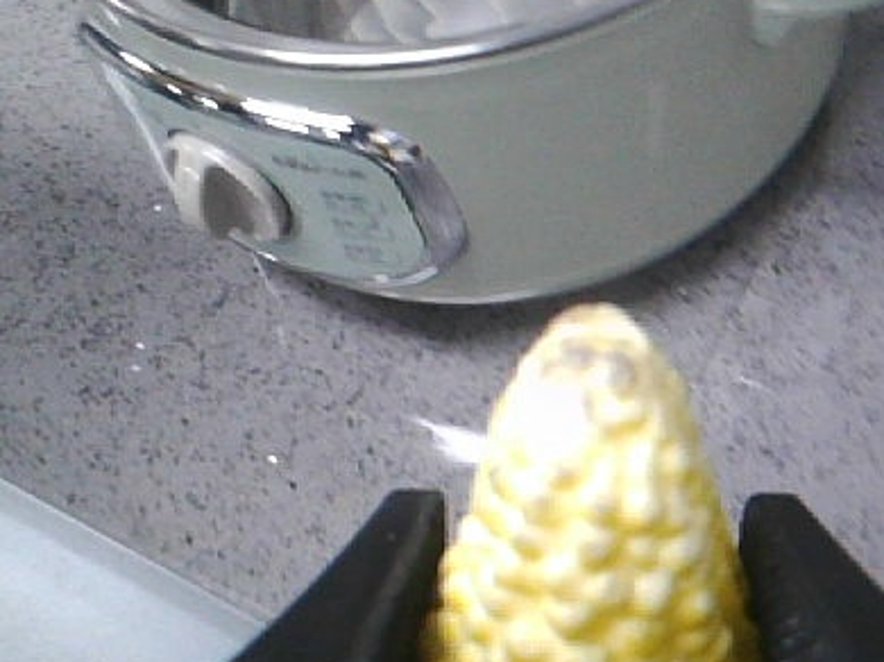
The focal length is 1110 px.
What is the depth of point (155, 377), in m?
0.393
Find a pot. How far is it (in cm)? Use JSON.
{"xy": [454, 41], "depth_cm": 26.7}
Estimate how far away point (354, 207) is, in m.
0.307
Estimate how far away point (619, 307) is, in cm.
37.5
